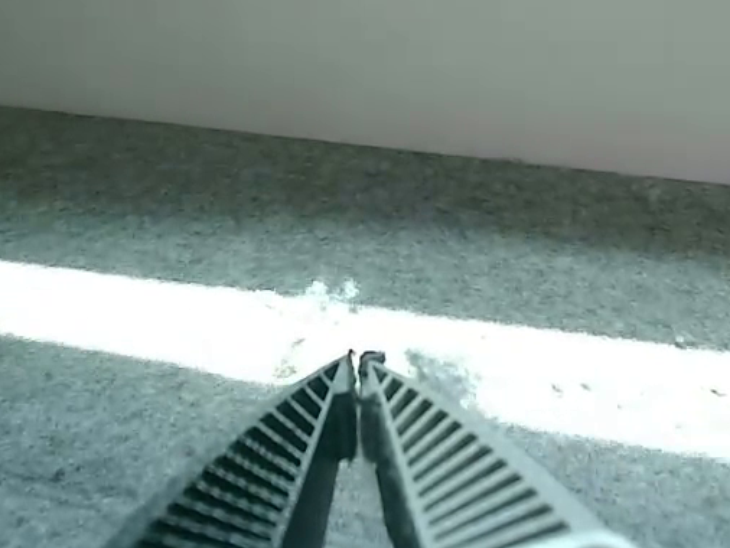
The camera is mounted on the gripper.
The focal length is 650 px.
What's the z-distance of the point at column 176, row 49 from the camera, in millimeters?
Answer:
It's 449 millimeters away.
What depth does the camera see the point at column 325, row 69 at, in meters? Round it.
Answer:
Around 0.44 meters.
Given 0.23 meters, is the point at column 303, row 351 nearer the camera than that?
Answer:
no
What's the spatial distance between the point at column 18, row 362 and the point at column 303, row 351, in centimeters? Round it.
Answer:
About 12 centimeters.
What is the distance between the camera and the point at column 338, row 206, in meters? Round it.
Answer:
0.40 meters from the camera.
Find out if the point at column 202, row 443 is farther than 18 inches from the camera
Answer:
no
